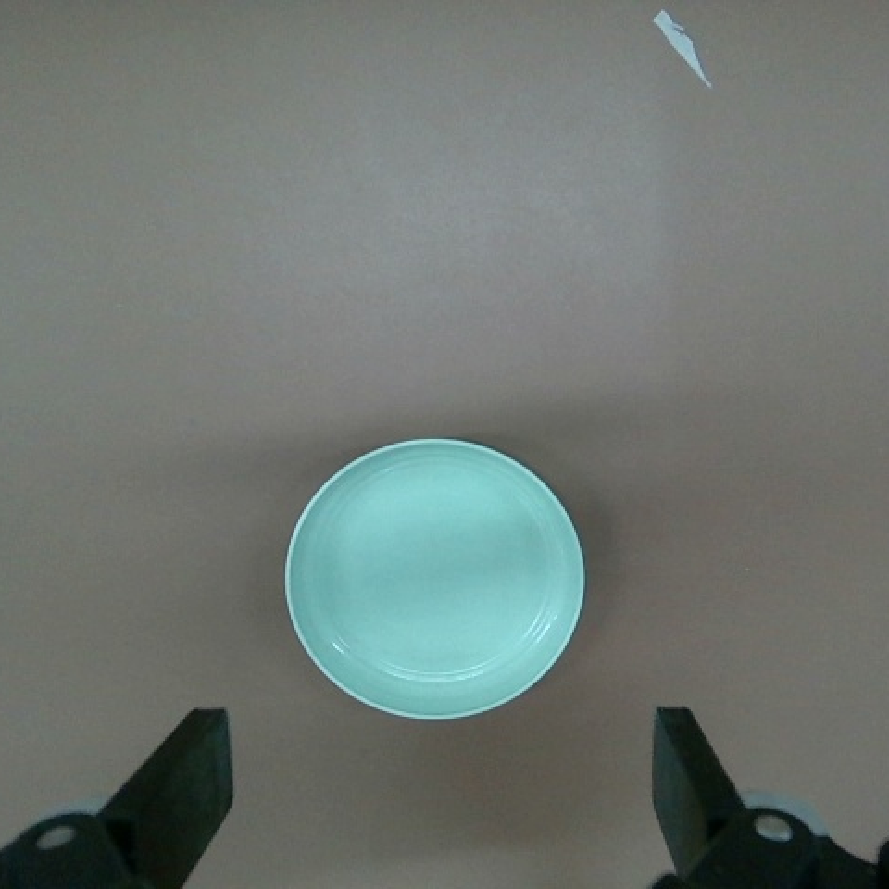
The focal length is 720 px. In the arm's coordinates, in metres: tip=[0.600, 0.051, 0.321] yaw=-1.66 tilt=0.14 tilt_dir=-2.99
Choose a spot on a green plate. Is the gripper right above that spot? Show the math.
Green plate: at (436, 575)
Where the gripper would land: (456, 445)
Offset right in the picture ≈ -0.016 m
Offset up in the picture ≈ -0.094 m
Picture right, in the arm's axes = (cos(yaw), sin(yaw)) = (cos(-1.66), sin(-1.66)) = (-0.089, -0.996)
Picture up, in the arm's axes = (-sin(yaw), cos(yaw)) = (0.996, -0.089)
Move = offset right × picture right + offset up × picture up = -0.016 × (-0.089, -0.996) + (-0.094) × (0.996, -0.089) = (-0.092, 0.024) m
New position = tip + move = (0.600, 0.051) + (-0.092, 0.024) = (0.508, 0.075) m
Distance to move = √((-0.092)² + 0.024²) = 0.095 m
Lined up (within 0.02 m)? 0.095 ≥ 0.02, so no
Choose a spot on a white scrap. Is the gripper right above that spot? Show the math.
White scrap: at (671, 28)
Where the gripper would land: (456, 445)
Offset right in the picture ≈ 0.139 m
Offset up in the picture ≈ 0.253 m
Picture right, in the arm's axes = (cos(yaw), sin(yaw)) = (cos(-1.66), sin(-1.66)) = (-0.089, -0.996)
Picture up, in the arm's axes = (-sin(yaw), cos(yaw)) = (0.996, -0.089)
Move = offset right × picture right + offset up × picture up = 0.139 × (-0.089, -0.996) + 0.253 × (0.996, -0.089) = (0.240, -0.161) m
New position = tip + move = (0.600, 0.051) + (0.240, -0.161) = (0.840, -0.110) m
Distance to move = √(0.240² + (-0.161)²) = 0.289 m
Lined up (within 0.02 m)? 0.289 ≥ 0.02, so no
